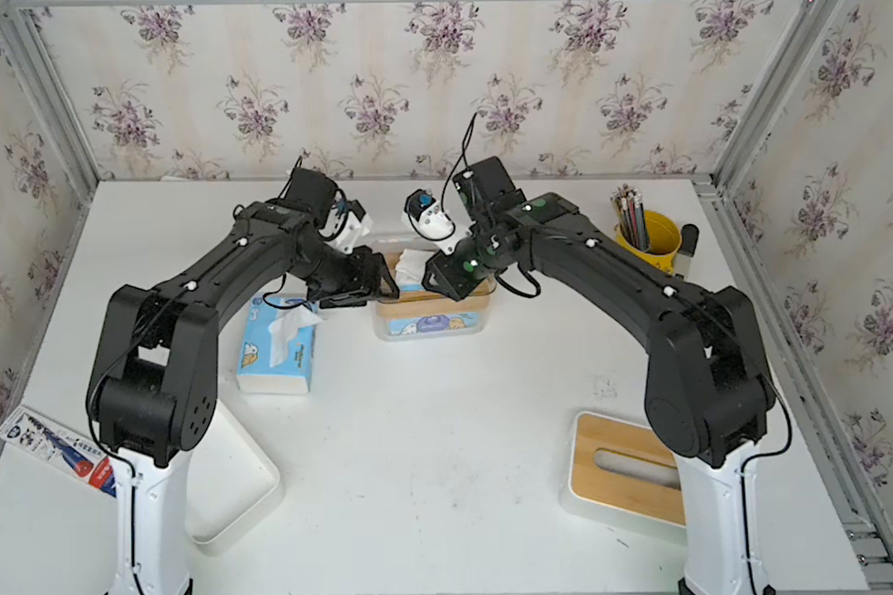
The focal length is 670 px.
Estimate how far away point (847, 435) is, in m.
0.97
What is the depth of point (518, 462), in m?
0.90
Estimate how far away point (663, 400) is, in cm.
56.0
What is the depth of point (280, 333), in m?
0.93
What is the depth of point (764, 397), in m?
0.57
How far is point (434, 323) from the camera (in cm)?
98.9
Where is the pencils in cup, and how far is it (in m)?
(628, 206), 0.970 m
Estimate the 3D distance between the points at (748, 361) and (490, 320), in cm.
50.2
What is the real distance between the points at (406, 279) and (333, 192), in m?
0.21
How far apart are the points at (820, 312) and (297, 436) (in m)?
0.83
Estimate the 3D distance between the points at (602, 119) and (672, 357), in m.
0.74
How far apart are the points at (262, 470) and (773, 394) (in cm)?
61.2
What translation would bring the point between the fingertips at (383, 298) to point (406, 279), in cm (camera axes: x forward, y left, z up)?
3.8, -3.5, 2.5
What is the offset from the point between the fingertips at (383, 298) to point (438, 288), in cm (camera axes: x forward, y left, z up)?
-4.1, -7.7, 1.7
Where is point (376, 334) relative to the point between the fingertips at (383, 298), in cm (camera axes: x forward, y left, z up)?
6.7, 1.0, -6.2
